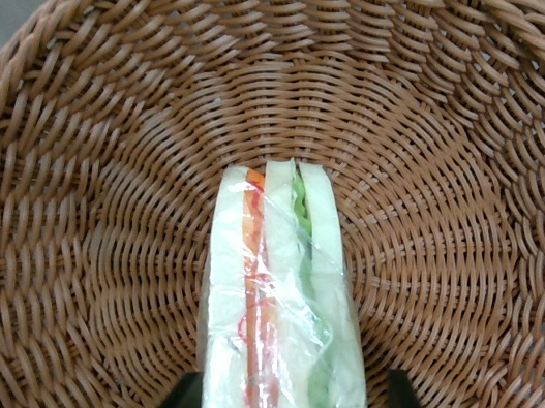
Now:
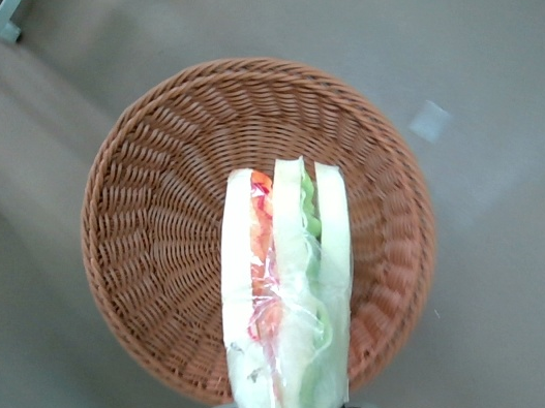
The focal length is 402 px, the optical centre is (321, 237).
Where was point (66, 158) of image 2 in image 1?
out of view
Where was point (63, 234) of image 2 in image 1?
out of view
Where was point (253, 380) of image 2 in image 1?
moved
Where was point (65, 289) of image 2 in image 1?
out of view
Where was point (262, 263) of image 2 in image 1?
moved
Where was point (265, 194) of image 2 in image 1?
moved
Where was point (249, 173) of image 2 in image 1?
moved
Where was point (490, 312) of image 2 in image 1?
out of view
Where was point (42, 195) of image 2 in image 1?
out of view
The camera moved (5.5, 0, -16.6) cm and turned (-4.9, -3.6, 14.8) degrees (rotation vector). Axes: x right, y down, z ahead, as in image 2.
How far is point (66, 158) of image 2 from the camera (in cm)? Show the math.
Same point in image 1: out of view, so can't triangulate
Depth by eye ~ 38.7 cm
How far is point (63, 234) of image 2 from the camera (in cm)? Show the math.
Same point in image 1: out of view, so can't triangulate
Depth by eye ~ 39.7 cm
